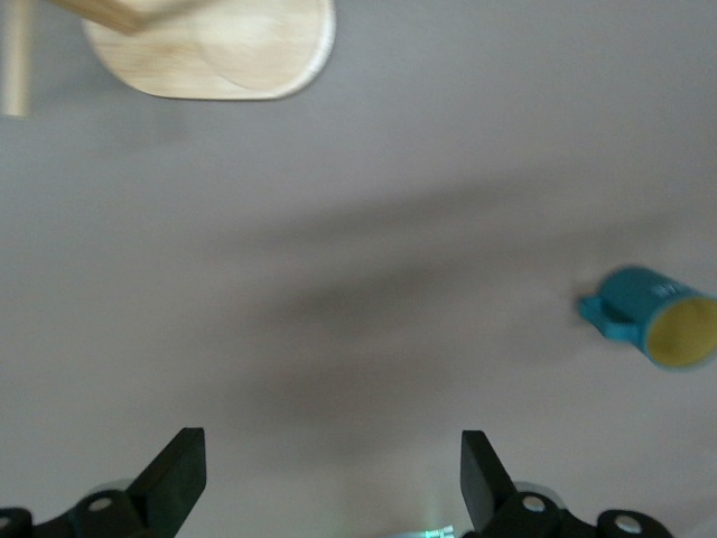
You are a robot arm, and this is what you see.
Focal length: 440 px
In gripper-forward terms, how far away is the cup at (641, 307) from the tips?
The cup at (641, 307): 25.1 cm.
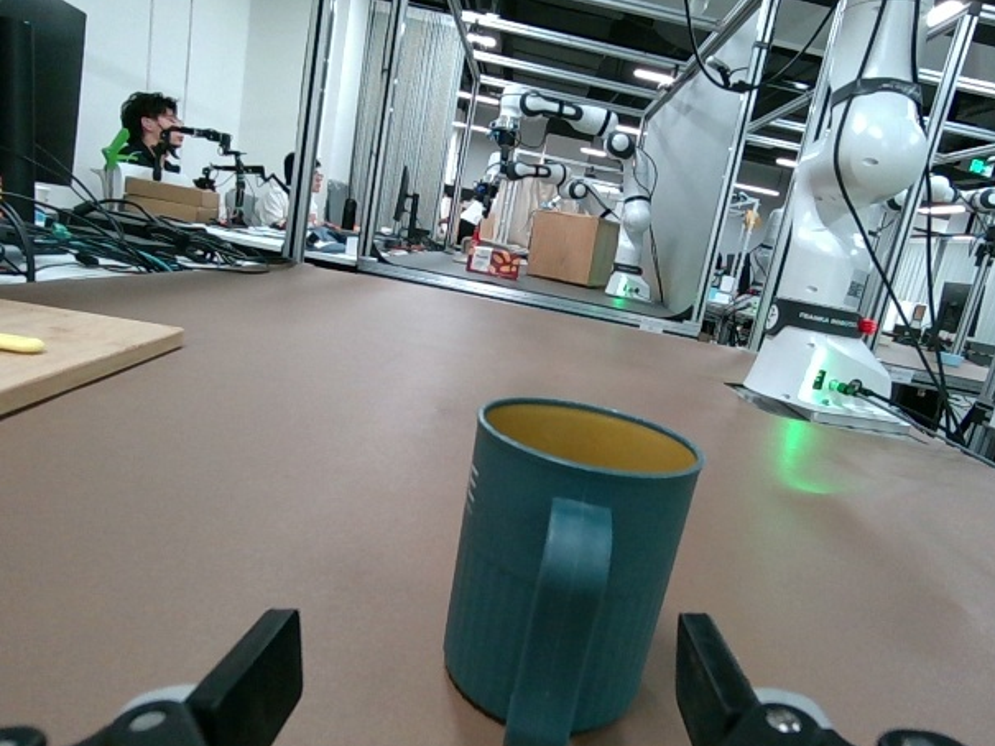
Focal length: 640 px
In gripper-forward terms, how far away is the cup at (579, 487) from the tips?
The cup at (579, 487): 2.3 cm.
